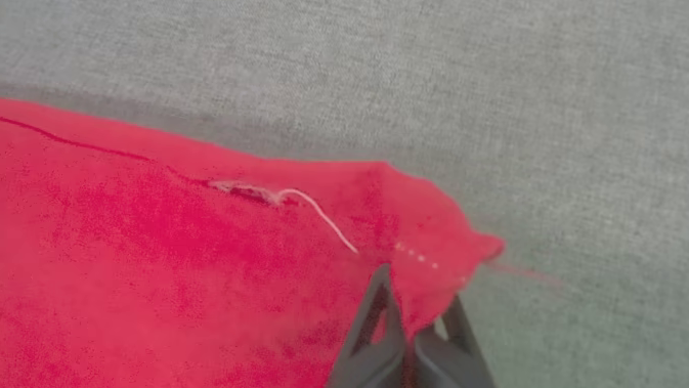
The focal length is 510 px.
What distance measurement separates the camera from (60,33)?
0.768ft

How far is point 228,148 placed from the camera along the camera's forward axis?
0.665 ft

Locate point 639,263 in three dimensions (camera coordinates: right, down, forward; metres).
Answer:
(0.104, 0.025, 0.169)

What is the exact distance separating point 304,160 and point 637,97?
13.3 cm

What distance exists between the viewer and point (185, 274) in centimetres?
17.3

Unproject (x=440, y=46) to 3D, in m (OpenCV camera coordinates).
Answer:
(0.040, -0.061, 0.206)

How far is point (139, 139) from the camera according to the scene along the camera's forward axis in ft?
0.626

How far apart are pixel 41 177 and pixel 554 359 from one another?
0.624 feet

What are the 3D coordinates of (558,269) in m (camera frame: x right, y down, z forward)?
(0.075, 0.027, 0.172)

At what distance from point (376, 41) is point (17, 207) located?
0.147m

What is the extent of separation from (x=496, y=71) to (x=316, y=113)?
0.243 feet

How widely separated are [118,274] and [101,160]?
43 millimetres

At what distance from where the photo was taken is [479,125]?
19.3cm

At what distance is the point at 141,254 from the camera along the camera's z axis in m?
0.177

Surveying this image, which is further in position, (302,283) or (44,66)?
(44,66)

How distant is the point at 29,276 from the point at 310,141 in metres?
0.106

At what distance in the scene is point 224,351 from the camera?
0.163 meters

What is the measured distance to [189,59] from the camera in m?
0.220

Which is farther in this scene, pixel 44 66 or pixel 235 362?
pixel 44 66

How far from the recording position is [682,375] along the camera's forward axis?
6.15 inches
